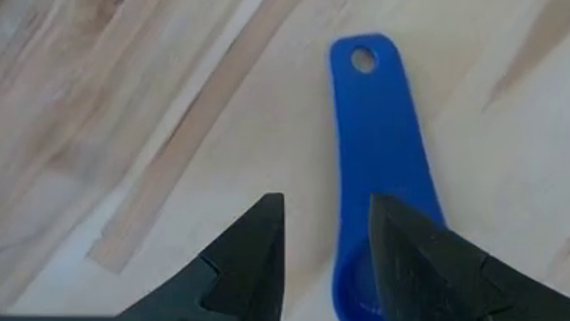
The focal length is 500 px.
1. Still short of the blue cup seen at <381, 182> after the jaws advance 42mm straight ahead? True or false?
true
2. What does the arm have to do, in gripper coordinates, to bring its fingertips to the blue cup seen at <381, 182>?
right: 0.027m, down: 0.031m, forward: 0.081m
